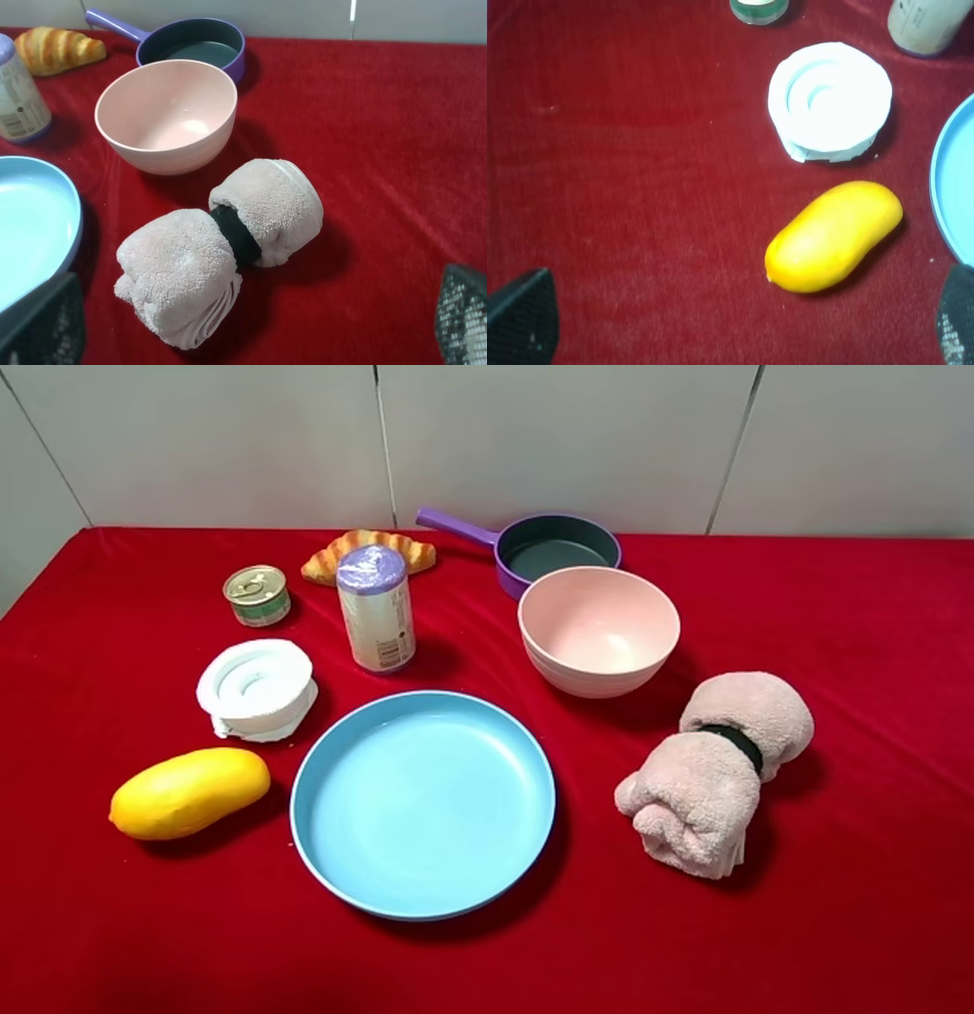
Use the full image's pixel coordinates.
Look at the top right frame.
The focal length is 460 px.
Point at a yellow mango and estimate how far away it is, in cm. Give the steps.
Position in the image: (834, 237)
Edges: (781, 286), (882, 185)
Apparent size = sqrt((882 - 781)**2 + (286 - 185)**2) = 143 px
Physical size ~ 11.4 cm
Depth = focal length * physical size / apparent size = 460 * 11.4 / 143 = 36.7 cm
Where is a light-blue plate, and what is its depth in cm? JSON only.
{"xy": [956, 182], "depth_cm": 39.9}
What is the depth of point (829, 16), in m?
0.460
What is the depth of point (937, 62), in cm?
43.9
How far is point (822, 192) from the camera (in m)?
0.411
